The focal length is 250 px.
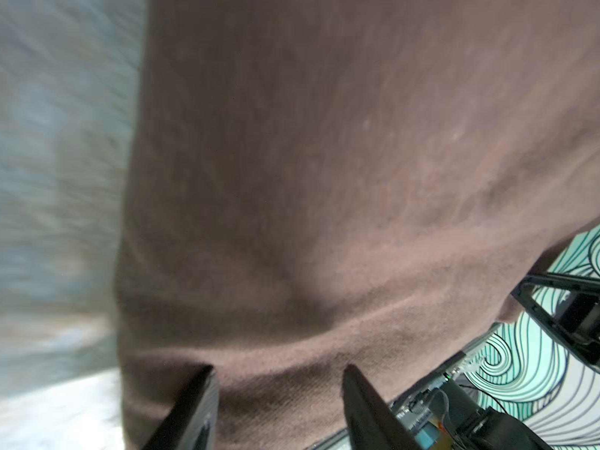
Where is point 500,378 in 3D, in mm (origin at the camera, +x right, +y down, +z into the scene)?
(490, 354, 657)

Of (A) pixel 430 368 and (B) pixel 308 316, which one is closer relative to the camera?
(B) pixel 308 316

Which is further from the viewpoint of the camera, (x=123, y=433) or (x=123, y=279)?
(x=123, y=433)

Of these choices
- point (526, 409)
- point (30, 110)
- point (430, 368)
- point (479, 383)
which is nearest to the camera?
point (30, 110)

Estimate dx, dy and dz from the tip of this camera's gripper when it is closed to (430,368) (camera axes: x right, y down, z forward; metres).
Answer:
(0.102, 0.044, 0.096)

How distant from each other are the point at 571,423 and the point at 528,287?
23.34 inches

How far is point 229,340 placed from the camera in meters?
0.082

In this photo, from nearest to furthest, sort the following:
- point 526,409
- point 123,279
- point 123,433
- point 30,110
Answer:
point 30,110 < point 123,279 < point 123,433 < point 526,409

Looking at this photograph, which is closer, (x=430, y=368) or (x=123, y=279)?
(x=123, y=279)

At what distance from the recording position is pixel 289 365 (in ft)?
0.344

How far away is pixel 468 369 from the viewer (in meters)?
0.706

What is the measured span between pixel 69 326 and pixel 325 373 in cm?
10.1

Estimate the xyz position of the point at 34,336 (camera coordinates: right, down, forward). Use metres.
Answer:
(-0.070, 0.028, 0.060)

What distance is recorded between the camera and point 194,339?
7.5 centimetres

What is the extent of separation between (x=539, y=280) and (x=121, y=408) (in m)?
0.308

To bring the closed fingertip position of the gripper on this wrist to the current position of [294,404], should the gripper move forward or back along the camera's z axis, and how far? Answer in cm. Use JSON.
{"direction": "forward", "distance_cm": 2.0}

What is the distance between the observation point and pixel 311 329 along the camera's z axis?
3.99 inches

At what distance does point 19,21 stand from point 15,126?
0.016 metres

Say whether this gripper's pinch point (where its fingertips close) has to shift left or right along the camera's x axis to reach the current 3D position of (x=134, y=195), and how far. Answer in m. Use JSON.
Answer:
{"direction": "left", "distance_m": 0.030}

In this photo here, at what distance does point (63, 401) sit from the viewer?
7.4cm

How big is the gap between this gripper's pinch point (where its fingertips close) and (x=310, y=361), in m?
0.022

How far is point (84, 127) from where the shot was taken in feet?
0.154

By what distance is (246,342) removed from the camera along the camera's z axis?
86mm

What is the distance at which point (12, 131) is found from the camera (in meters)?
0.041

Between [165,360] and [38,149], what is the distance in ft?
0.202

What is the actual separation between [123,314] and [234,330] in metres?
0.033

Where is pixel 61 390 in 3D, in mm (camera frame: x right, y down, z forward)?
(-75, 49, 72)
